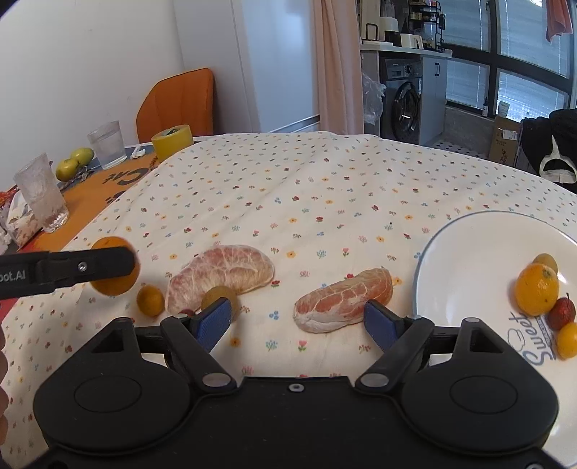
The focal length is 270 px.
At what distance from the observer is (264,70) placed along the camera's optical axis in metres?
0.815

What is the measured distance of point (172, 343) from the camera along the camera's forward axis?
7.2 cm

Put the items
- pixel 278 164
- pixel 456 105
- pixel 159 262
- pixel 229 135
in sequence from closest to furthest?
pixel 159 262 → pixel 278 164 → pixel 229 135 → pixel 456 105

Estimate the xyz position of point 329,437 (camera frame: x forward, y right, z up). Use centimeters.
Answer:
(4.0, 0.6, -3.8)

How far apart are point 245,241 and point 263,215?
0.037 metres

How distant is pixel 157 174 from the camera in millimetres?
355

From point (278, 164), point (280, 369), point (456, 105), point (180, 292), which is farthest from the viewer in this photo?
point (456, 105)

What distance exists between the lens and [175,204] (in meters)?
0.315

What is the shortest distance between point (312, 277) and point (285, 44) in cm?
97.1

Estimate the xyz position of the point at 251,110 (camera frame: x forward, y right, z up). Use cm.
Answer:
(88.5, -16.3, 46.2)

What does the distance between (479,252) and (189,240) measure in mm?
263

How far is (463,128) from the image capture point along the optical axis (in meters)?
2.059

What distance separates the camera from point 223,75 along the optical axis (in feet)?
2.861

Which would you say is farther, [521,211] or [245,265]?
[521,211]

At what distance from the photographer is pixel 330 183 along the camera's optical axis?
31.4 cm

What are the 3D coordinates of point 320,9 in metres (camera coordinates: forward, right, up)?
(0.794, 0.093, 0.929)

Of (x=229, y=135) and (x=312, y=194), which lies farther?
(x=229, y=135)

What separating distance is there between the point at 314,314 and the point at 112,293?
5.31 inches

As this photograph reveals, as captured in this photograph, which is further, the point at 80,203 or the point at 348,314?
the point at 80,203

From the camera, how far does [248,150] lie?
0.424 meters

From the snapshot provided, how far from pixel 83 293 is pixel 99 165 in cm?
53.5

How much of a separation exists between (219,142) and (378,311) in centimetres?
45.4

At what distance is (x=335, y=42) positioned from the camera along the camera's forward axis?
892mm
